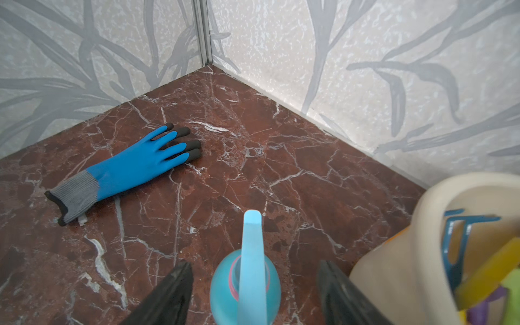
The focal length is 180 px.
Left/right offset of the blue three-pronged fork at x=455, y=272 with respect to the end effector? Tell me briefly.
Something like 20.2 centimetres to the right.
In image space from the wrist cam, does the gripper go up or down toward the blue three-pronged fork at x=455, y=272? Tell me briefly.
Down, in the camera frame.
how far do the fingers have to go forward to get to the blue three-pronged fork at x=455, y=272
Tell me briefly.
5.8 centimetres or so.
